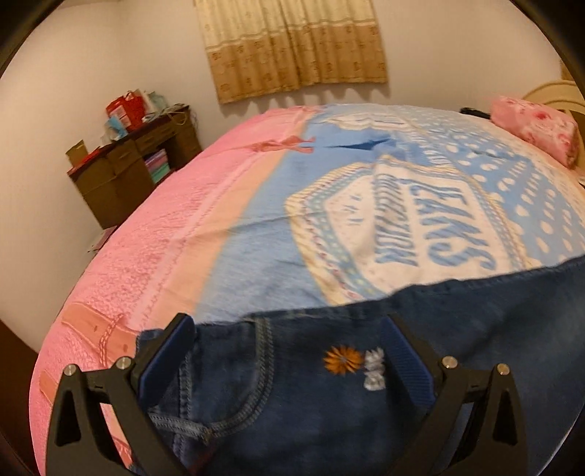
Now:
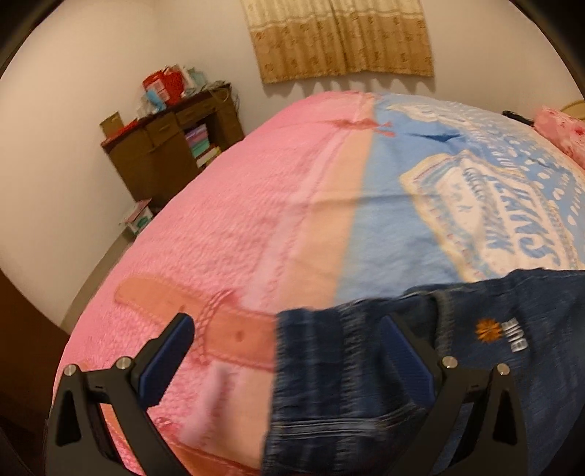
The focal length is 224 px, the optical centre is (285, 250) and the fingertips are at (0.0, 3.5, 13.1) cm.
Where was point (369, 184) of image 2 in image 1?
[250, 211]
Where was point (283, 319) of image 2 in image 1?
[140, 336]
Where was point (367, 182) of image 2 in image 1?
[249, 209]
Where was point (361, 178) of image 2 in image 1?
[245, 206]
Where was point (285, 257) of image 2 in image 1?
[161, 288]
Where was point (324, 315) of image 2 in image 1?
[166, 335]
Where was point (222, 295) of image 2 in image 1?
[117, 318]
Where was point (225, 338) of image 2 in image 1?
[117, 349]
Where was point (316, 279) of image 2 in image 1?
[179, 305]
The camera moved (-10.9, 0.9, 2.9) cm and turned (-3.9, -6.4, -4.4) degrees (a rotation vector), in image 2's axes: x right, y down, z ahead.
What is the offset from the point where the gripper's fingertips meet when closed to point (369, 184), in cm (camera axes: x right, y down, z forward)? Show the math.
In image 1: (250, 211)
Lens distortion: too large to triangulate
Depth by eye ≈ 24.8 cm
Right of the camera ≈ 10.1 cm
Down from the camera ≈ -7.9 cm
From the fingertips = (right, down, depth) - fingertips = (10.1, -7.9, 24.8) - (0.0, 3.5, 13.1) = (10.1, -11.4, 11.7) cm
Between the fingers? no
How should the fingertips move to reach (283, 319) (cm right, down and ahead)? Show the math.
In image 1: (140, 336)
Lens distortion: too large to triangulate
Depth by eye ≈ 14.1 cm
Right of the camera = (x - centre x) * depth / focal length = (283 - 285) * 14.1 / 224 = -0.1 cm
Down from the camera = (y - centre y) * depth / focal length = (319 - 250) * 14.1 / 224 = 4.3 cm
From the fingertips = (right, down, depth) - fingertips = (-0.1, 4.3, 14.1) - (0.0, 3.5, 13.1) = (-0.1, 0.8, 1.0) cm
Between the fingers? maybe
